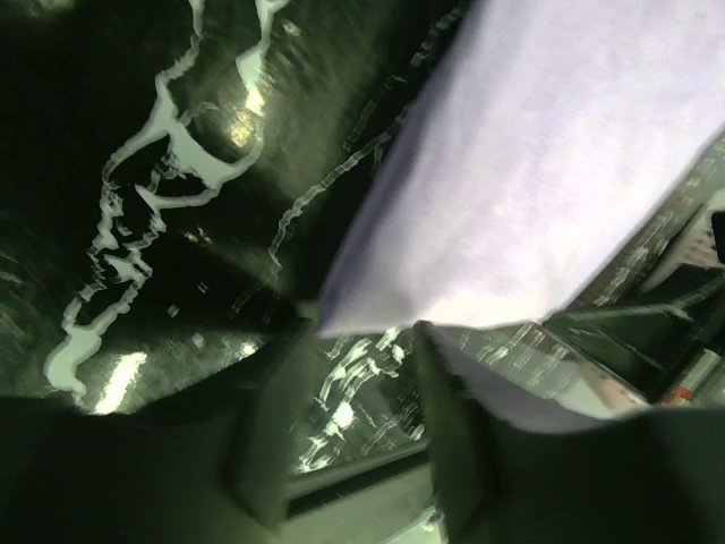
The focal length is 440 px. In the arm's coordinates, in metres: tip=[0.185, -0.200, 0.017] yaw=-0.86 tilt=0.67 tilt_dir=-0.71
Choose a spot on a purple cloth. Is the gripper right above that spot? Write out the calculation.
Purple cloth: pixel (564, 113)
Where the gripper would land: (342, 316)
Offset right in the picture ≈ 0.091 m
Offset up in the picture ≈ 0.052 m
Picture right, in the arm's axes = (cos(yaw), sin(yaw)) = (cos(-0.86), sin(-0.86)) = (0.652, -0.758)
Picture up, in the arm's axes = (-sin(yaw), cos(yaw)) = (0.758, 0.652)
Move = offset right * picture right + offset up * picture up = 0.091 * (0.652, -0.758) + 0.052 * (0.758, 0.652) = (0.099, -0.035) m
Goal = tip + move = (0.185, -0.200) + (0.099, -0.035) = (0.284, -0.235) m
Length of the move = sqrt(0.099^2 + (-0.035)^2) = 0.105 m
Lined up (within 0.02 m)? 0.105 >= 0.02, so no
